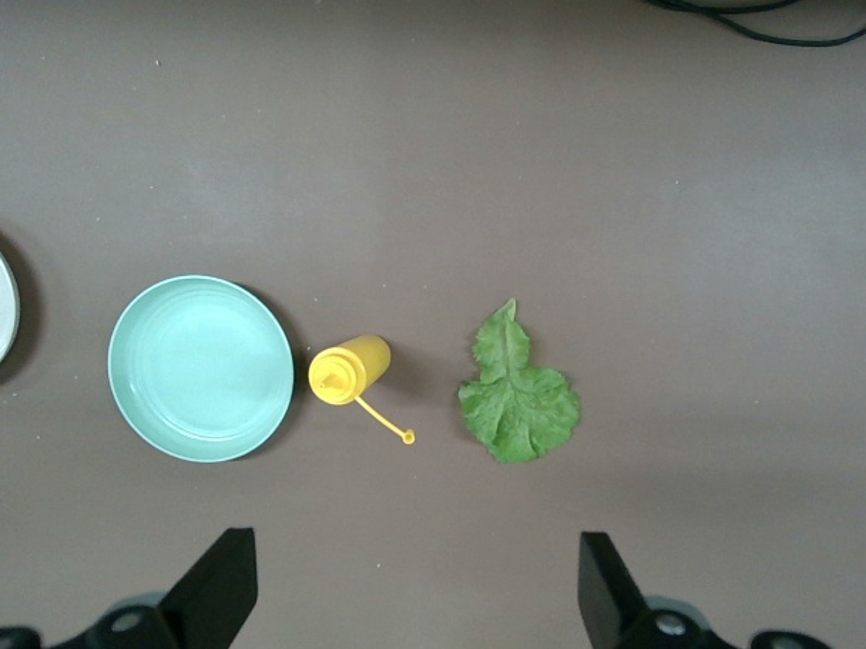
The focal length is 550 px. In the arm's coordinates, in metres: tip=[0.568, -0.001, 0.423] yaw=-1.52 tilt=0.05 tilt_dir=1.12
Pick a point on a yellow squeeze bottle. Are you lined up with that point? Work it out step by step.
Yellow squeeze bottle: pixel (346, 369)
Going straight down, the gripper lands at: (464, 363)
Gap right in the image ≈ -0.088 m
Gap up in the image ≈ 0.016 m
Image right, in the arm's axes = (cos(yaw), sin(yaw)) = (cos(-1.52), sin(-1.52)) = (0.051, -0.999)
Image up, in the arm's axes = (-sin(yaw), cos(yaw)) = (0.999, 0.051)
Move = gap right × image right + gap up × image up = -0.088 × (0.051, -0.999) + 0.016 × (0.999, 0.051) = (0.011, 0.089) m
New position = tip + move = (0.568, -0.001) + (0.011, 0.089) = (0.579, 0.088) m
Distance to move = √(0.011² + 0.089²) = 0.090 m
Lined up (within 0.02 m)? 0.090 ≥ 0.02, so no
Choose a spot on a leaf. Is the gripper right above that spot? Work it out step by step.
Leaf: pixel (520, 409)
Going straight down, the gripper lands at: (464, 363)
Gap right in the image ≈ 0.059 m
Gap up in the image ≈ -0.047 m
Image right, in the arm's axes = (cos(yaw), sin(yaw)) = (cos(-1.52), sin(-1.52)) = (0.051, -0.999)
Image up, in the arm's axes = (-sin(yaw), cos(yaw)) = (0.999, 0.051)
Move = gap right × image right + gap up × image up = 0.059 × (0.051, -0.999) + (-0.047) × (0.999, 0.051) = (-0.044, -0.061) m
New position = tip + move = (0.568, -0.001) + (-0.044, -0.061) = (0.524, -0.062) m
Distance to move = √((-0.044)² + (-0.061)²) = 0.075 m
Lined up (within 0.02 m)? 0.075 ≥ 0.02, so no
